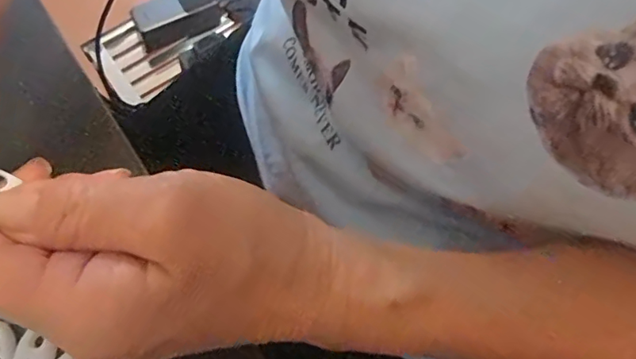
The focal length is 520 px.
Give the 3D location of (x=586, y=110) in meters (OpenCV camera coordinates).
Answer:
(0.076, -0.020, 0.165)

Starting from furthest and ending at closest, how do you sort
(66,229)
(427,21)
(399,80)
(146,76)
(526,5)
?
(146,76) → (399,80) → (427,21) → (526,5) → (66,229)

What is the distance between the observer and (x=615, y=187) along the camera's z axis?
173mm

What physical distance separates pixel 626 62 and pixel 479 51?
41mm

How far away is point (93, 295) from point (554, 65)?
148 millimetres

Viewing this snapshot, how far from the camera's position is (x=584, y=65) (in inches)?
6.32

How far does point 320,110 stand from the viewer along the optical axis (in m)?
0.30

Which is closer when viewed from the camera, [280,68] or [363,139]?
[363,139]

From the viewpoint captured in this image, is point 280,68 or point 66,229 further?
point 280,68

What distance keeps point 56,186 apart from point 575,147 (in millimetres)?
158

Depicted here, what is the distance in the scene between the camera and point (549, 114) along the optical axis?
0.567 feet

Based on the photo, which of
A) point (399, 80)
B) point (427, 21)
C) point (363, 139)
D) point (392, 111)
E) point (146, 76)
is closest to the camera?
point (427, 21)

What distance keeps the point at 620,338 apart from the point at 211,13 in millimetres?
730

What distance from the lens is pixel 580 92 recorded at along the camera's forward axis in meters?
0.16

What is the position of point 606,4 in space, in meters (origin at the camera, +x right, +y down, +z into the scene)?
(0.075, -0.047, 0.154)

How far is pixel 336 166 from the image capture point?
0.29 metres

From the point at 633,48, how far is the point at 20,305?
0.18m

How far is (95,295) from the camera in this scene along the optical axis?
0.13 metres

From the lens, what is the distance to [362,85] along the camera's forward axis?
25.5cm

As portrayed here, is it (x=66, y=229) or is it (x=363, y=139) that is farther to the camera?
(x=363, y=139)

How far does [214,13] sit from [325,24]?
611mm

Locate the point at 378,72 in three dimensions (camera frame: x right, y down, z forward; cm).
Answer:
(2.5, -4.7, 23.5)

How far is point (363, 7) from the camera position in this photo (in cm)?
21.3
